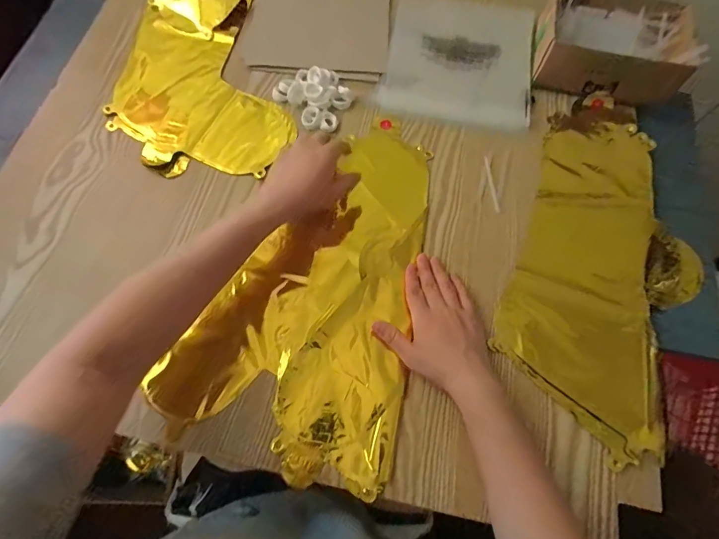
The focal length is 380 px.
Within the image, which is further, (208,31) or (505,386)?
(208,31)

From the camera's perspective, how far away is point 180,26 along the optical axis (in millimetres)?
582

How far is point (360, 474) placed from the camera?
0.366 meters

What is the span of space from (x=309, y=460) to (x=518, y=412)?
0.703 feet

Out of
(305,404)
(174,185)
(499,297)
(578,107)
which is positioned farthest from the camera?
(578,107)

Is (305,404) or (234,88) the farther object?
(234,88)

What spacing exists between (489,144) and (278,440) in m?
0.445

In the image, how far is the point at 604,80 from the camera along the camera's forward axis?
20.13 inches

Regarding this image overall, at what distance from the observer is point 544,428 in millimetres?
386

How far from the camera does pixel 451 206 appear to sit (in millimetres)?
480

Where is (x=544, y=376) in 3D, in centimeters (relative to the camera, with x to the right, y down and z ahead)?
(19.6, 11.4, 40.6)

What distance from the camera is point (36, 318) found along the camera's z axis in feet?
1.390

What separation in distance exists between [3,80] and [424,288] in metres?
0.685

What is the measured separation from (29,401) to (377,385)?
280mm

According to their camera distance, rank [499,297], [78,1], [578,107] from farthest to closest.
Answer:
[78,1], [578,107], [499,297]

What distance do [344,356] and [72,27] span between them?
702 millimetres

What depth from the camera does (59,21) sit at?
2.023 ft

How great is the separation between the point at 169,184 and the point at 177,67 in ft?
0.641

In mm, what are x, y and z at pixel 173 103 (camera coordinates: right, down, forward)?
(-255, -228, 526)

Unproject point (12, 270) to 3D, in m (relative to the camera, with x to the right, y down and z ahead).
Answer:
(-0.399, 0.002, 0.440)

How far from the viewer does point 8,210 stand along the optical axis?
0.462 metres

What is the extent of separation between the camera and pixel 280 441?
1.242 feet

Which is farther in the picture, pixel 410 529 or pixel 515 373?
pixel 410 529
